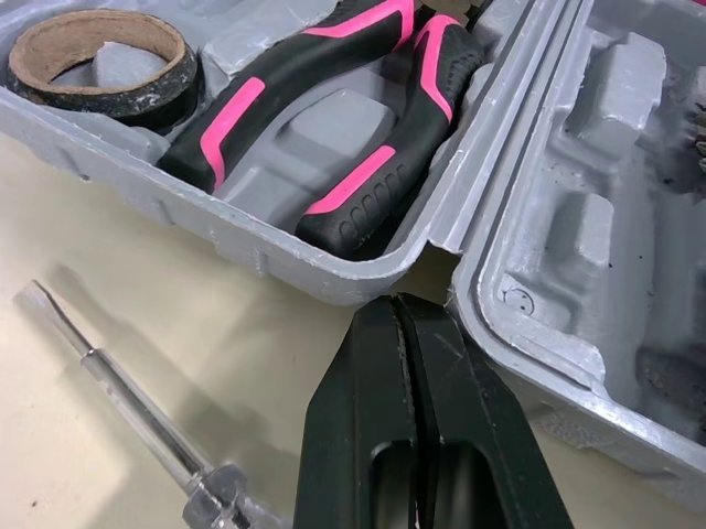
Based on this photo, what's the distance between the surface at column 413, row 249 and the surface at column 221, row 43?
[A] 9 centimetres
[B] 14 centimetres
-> [A]
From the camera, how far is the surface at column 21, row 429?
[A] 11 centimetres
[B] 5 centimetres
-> [A]
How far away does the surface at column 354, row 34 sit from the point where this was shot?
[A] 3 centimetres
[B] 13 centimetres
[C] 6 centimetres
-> [B]
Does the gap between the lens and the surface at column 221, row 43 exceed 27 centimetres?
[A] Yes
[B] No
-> [B]
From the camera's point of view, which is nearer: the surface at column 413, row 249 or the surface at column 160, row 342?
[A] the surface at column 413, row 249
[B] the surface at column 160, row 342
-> [A]
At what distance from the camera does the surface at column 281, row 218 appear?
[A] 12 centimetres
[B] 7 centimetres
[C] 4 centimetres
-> [A]
